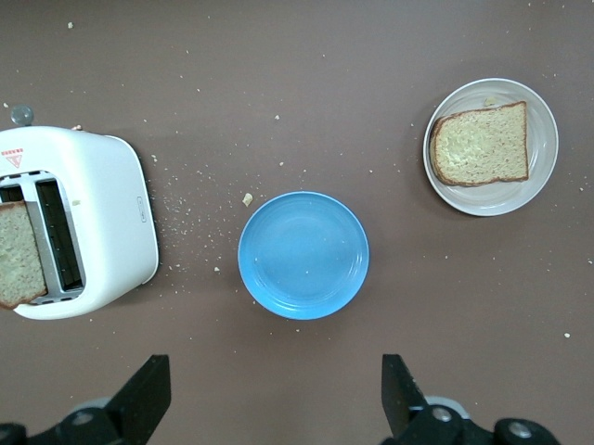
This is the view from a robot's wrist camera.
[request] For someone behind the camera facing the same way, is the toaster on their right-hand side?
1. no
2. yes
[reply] 1
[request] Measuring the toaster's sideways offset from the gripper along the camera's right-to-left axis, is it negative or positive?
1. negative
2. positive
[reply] 2
